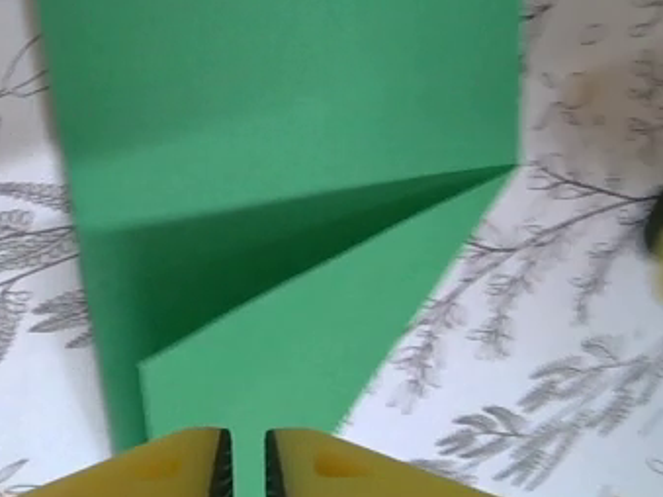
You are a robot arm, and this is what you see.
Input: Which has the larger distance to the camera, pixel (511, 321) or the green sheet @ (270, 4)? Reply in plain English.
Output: Ranking pixel (511, 321) and the green sheet @ (270, 4) by depth, the farther comes out as pixel (511, 321).
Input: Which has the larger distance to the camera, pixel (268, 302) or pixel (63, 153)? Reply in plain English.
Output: Ranking pixel (268, 302) and pixel (63, 153) by depth, the farther comes out as pixel (268, 302).
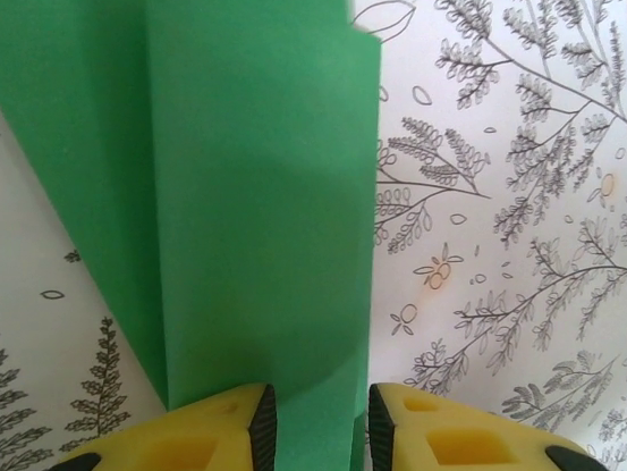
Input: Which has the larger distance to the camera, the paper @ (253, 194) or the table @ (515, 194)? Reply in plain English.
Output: Ranking the paper @ (253, 194) and the table @ (515, 194) by depth, the farther comes out as the table.
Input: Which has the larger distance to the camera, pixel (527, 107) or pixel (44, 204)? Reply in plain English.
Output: Ranking pixel (527, 107) and pixel (44, 204) by depth, the farther comes out as pixel (527, 107).
